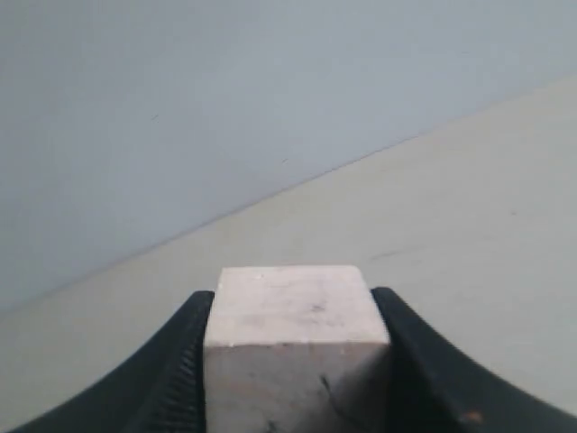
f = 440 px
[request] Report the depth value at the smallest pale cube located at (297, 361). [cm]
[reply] 9cm
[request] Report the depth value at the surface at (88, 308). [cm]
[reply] 59cm
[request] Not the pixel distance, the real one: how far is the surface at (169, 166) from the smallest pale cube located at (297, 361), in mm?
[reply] 446mm
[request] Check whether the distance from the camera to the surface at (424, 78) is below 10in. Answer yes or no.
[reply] no
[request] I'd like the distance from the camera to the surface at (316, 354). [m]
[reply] 0.09m
